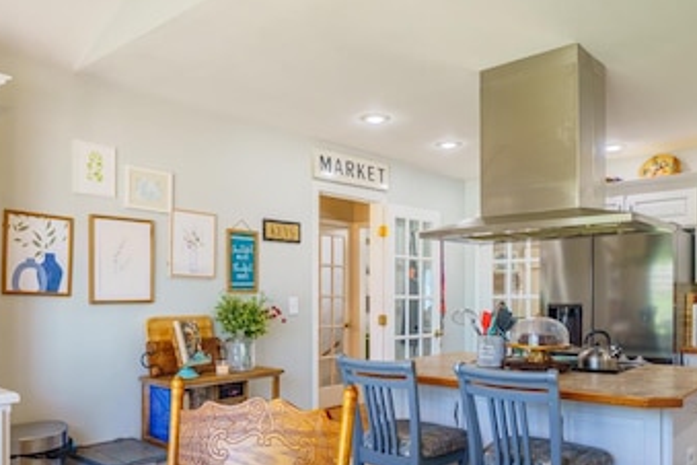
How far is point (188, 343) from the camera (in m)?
3.448
